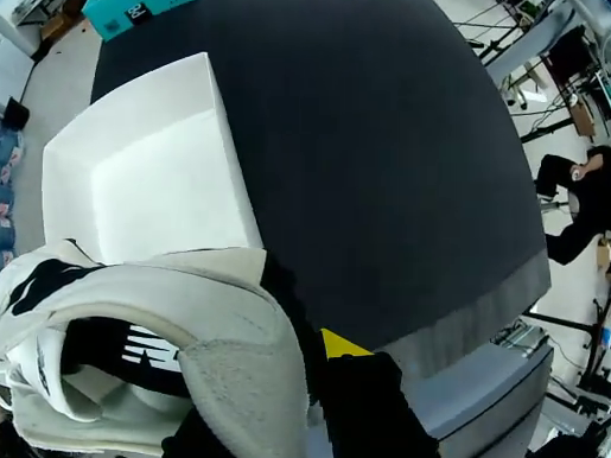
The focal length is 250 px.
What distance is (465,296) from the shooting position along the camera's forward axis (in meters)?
0.405

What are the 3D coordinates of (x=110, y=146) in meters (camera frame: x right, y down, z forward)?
(-0.345, -0.150, 0.330)

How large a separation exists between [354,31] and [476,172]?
0.401 meters

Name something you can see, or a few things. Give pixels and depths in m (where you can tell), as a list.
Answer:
- shoe (148,336)
- white shoebox (157,177): 0.364 m

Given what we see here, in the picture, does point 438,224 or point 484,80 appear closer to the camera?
point 438,224

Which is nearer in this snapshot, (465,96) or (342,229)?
(342,229)

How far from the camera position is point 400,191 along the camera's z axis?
403 mm

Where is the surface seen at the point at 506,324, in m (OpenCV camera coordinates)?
(0.471, 0.219, 0.414)

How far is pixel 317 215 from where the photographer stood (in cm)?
38.8

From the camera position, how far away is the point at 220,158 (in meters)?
0.377

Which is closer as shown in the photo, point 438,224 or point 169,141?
point 169,141

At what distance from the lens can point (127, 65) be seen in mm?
373

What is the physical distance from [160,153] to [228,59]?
22.4cm

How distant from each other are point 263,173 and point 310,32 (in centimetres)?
33.7

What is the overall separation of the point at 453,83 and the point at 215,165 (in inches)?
21.43

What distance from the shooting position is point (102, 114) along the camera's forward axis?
0.249 metres

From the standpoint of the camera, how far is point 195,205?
369mm

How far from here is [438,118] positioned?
42.1 cm
